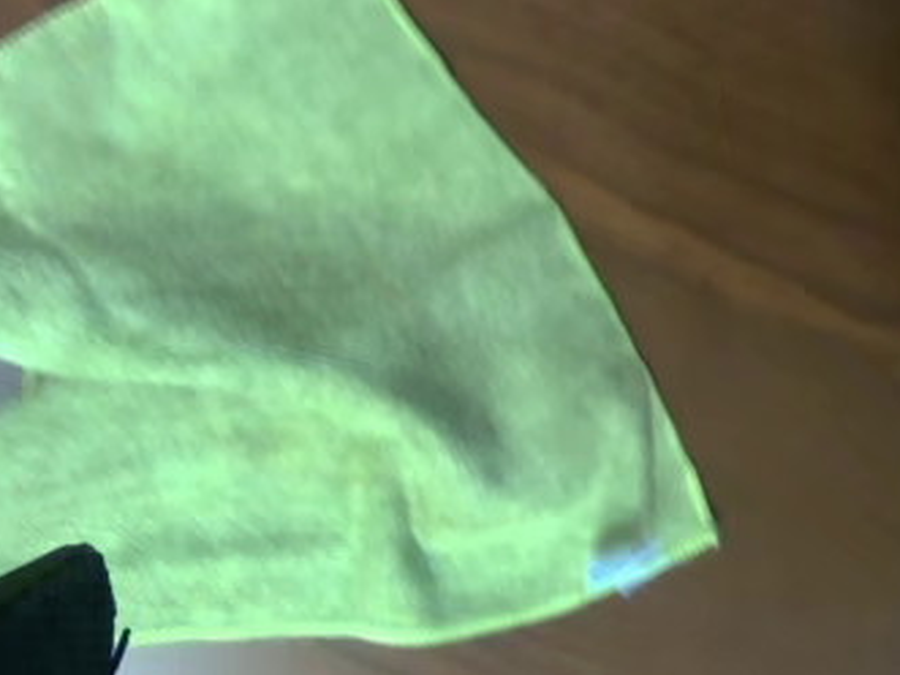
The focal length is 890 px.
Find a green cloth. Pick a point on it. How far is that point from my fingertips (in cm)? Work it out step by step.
Where the fingertips would meet: at (534, 631), depth ≈ 9.5 cm
Green cloth: at (197, 205), depth ≈ 31.3 cm
Ahead = object depth - fingertip depth = 31.3 - 9.5 = 21.8 cm
Right of the fingertips ≈ -12.0 cm
Down from the fingertips ≈ -7.1 cm
Distance = √(ahead² + right² + down²) = √(21.8² + (-12.0)² + (-7.1)²) = 25.9 cm
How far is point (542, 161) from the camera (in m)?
0.33
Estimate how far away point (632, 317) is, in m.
0.34
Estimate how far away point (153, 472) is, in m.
0.31
